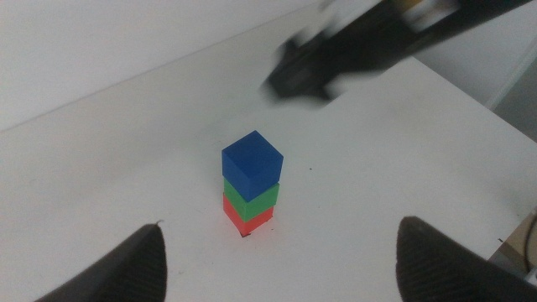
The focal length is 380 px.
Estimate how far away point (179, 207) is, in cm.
54.6
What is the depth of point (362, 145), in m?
0.63
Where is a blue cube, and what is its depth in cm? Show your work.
Location: (252, 160)
Opposite edges: (236, 142), (268, 188)
Apparent size = sqrt((268 - 236)**2 + (188 - 142)**2) = 56 px
Actual size ~ 6.8 cm
Depth = focal length * actual size / apparent size = 380 * 6.8 / 56 = 46.1 cm
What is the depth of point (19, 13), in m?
0.51
